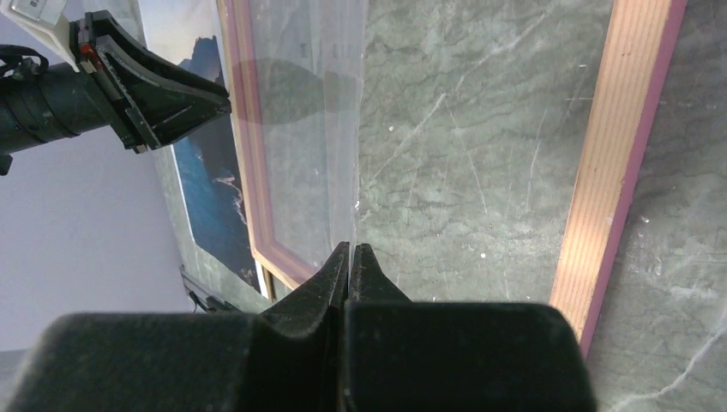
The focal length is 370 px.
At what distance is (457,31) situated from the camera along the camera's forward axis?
0.612 ft

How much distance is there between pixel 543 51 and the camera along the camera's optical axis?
0.522 ft

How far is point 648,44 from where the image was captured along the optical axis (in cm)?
12.6

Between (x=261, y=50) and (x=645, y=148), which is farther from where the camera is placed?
(x=261, y=50)

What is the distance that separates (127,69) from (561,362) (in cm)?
35.7

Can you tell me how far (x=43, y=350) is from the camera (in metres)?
0.031

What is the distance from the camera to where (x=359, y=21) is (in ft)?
0.769

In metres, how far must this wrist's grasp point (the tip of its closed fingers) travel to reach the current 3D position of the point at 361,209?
0.135

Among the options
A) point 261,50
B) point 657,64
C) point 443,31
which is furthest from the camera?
point 261,50

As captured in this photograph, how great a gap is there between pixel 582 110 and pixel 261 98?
0.941 feet

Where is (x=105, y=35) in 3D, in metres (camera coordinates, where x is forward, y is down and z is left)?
(0.286, -0.131, 0.207)

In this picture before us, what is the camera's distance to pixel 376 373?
0.030 m

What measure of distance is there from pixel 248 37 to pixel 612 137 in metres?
0.319

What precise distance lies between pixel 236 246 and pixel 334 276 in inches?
17.39

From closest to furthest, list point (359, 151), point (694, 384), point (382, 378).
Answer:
point (382, 378) < point (694, 384) < point (359, 151)

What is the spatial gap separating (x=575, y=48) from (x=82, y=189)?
33.88 inches

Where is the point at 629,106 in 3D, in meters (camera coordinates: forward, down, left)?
(0.134, -0.036, -0.095)

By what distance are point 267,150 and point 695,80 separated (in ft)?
1.079

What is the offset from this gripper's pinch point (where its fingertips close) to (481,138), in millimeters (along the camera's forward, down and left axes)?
(43, -53, -63)

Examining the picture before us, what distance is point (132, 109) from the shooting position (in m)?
0.313

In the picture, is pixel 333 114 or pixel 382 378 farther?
pixel 333 114

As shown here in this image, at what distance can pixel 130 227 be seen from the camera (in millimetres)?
776

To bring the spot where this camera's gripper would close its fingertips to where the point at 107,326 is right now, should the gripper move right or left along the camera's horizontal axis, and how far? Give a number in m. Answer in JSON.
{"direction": "left", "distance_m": 0.017}

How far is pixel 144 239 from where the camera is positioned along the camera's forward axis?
79.6 cm

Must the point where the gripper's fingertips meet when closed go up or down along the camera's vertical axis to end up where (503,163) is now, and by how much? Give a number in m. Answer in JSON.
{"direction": "up", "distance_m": 0.039}

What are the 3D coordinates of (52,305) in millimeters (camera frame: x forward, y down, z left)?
(702, 194, 607)

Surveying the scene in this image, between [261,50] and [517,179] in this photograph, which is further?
[261,50]
